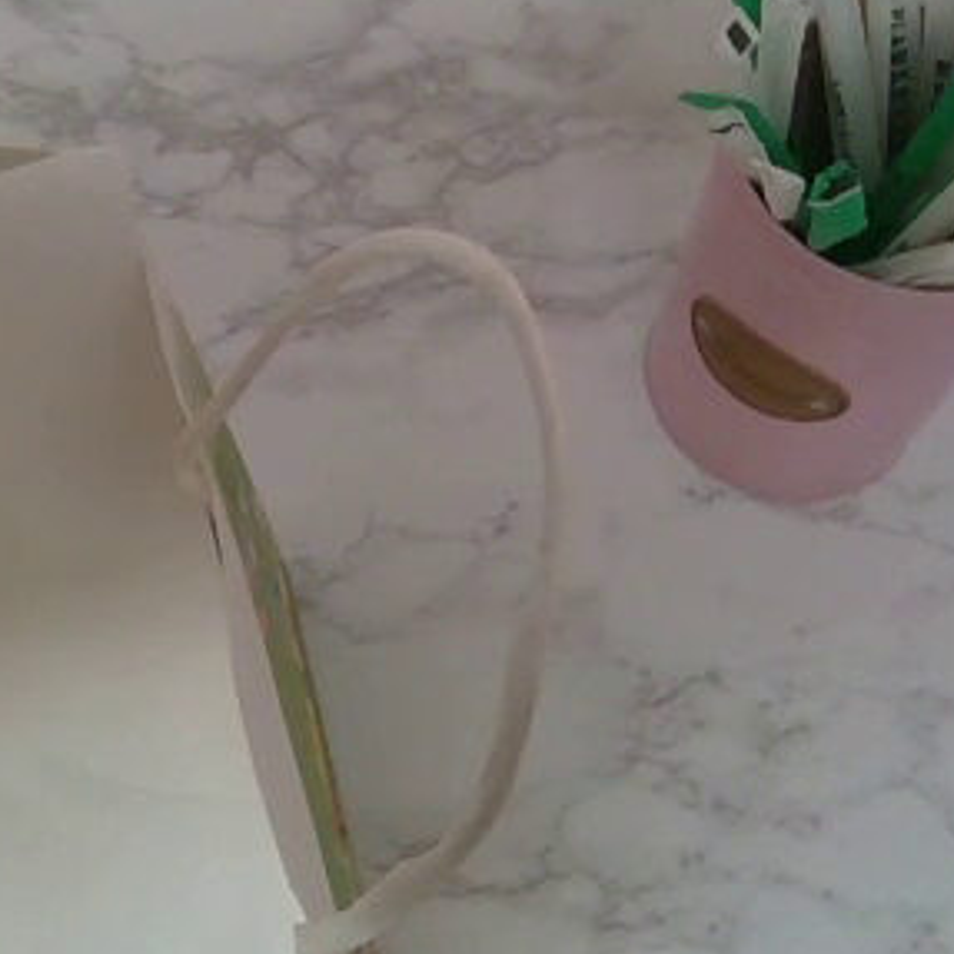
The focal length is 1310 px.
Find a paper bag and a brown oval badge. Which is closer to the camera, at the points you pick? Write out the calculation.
Paper bag: at (38, 899), depth ≈ 23.3 cm
Brown oval badge: at (762, 373), depth ≈ 41.4 cm
Depths: 23.3 < 41.4
Closer to the camera: paper bag
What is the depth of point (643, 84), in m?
0.578
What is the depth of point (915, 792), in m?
0.437
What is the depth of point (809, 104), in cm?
39.0
